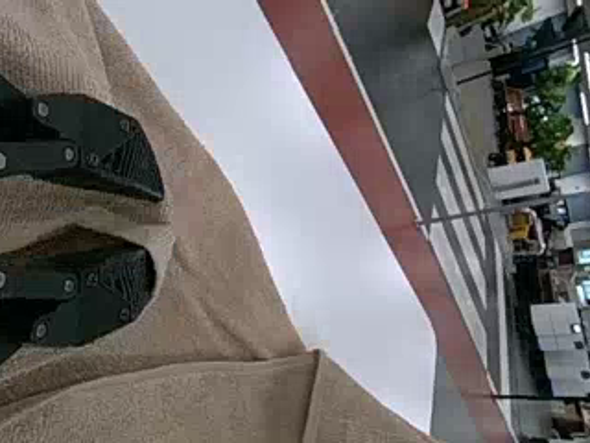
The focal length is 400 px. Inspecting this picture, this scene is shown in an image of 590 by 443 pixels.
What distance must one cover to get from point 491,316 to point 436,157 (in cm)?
246.1

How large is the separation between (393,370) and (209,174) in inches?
17.03

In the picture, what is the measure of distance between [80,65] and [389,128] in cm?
339.5

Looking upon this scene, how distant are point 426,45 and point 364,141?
355.1 centimetres

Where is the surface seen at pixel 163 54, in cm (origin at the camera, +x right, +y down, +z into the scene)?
(-11.1, -14.0, 33.4)

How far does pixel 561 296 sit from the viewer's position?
27.227ft

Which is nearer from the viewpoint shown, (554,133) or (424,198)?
(424,198)

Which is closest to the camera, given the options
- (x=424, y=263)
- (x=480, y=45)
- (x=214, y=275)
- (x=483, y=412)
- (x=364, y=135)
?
(x=214, y=275)

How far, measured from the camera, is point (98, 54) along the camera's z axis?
0.25 metres

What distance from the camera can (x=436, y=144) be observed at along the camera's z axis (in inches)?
186.65

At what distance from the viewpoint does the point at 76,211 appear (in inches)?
8.95

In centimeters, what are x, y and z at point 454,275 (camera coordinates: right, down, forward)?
(169.0, 57.6, 420.9)

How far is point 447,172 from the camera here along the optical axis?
4.87 metres

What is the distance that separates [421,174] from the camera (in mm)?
3972

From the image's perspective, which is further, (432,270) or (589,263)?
(589,263)

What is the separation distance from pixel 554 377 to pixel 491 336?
2994 millimetres

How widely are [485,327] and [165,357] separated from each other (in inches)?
217.14

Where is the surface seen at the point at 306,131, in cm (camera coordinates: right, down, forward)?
(1.5, -11.2, 50.1)

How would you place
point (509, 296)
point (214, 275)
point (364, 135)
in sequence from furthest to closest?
point (509, 296) > point (364, 135) > point (214, 275)

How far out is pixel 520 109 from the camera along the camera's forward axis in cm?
1028.2

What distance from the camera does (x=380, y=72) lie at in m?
3.52

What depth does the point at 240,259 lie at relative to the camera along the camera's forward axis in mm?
319

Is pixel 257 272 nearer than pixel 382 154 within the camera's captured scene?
Yes
